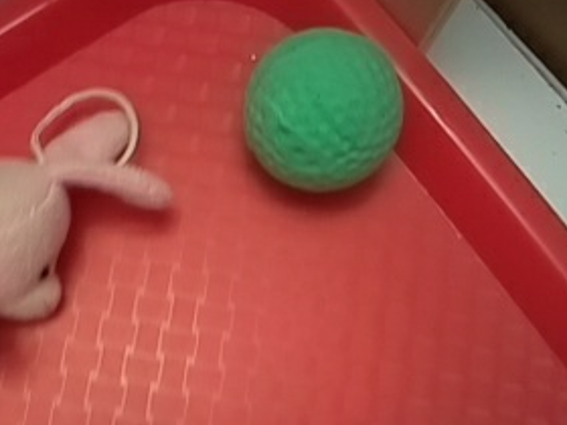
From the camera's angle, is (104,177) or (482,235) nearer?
(104,177)

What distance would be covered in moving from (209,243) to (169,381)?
4.0cm

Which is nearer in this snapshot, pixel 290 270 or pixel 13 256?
pixel 13 256

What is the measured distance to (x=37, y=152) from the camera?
0.551 ft

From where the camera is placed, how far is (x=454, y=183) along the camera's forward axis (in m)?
0.20

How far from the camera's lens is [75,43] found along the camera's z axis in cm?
19.9

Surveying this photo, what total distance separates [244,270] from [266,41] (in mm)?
72

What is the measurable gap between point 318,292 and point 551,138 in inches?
3.53

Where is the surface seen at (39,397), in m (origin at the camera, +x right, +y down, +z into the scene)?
(-0.063, 0.048, 0.164)

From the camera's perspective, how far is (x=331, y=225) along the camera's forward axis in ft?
0.64

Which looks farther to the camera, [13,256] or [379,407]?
[379,407]

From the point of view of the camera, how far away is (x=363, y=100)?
0.539 ft

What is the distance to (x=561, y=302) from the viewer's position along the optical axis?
186 mm

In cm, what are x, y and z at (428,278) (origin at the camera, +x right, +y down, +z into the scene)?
(4.0, 1.8, 19.3)

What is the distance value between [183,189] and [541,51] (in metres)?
0.12

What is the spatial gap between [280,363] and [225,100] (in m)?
0.08

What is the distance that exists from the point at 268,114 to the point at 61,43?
73 millimetres

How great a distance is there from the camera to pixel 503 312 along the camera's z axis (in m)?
0.19

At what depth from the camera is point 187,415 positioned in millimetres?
169

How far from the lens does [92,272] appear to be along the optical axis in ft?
0.58

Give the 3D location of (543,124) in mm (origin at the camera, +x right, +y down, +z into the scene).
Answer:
(79, -27, 221)
